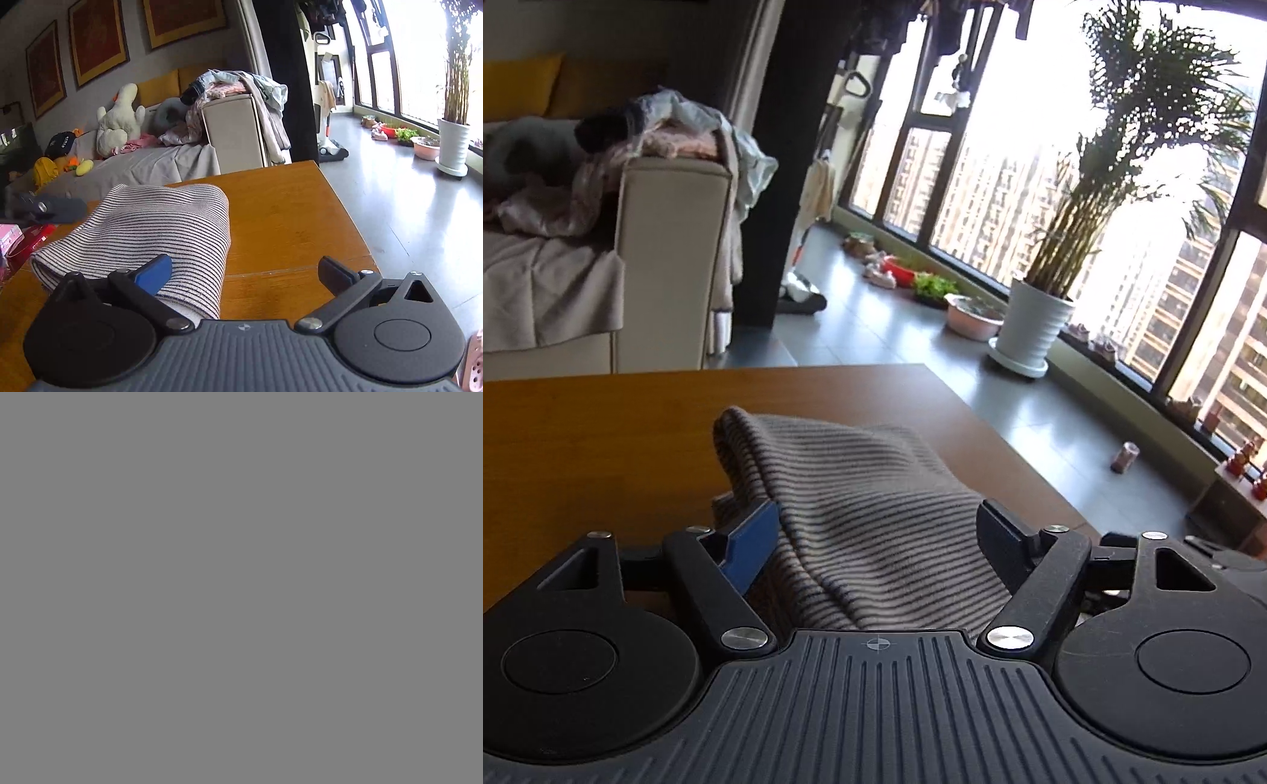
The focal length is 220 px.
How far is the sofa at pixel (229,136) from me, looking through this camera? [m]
Roughly 0.998 m.
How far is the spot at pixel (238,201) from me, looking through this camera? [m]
Roughly 0.334 m.
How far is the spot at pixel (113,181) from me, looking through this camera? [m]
Roughly 1.142 m.
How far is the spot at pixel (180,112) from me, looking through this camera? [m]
Roughly 1.442 m.
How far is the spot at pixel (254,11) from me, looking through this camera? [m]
Roughly 1.023 m.
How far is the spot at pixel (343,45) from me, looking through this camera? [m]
Roughly 2.943 m.
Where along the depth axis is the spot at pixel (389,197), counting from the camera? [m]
1.167 m from the camera.
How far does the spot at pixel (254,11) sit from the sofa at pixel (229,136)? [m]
Approximately 0.907 m.
